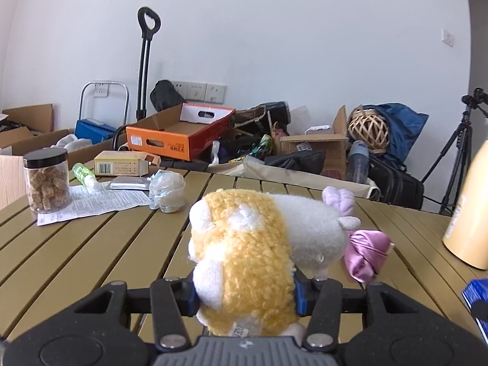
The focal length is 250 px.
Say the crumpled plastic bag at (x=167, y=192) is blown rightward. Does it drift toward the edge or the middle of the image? the middle
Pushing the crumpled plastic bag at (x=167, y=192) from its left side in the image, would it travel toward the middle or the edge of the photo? the middle
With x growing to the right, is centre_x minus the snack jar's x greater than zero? yes
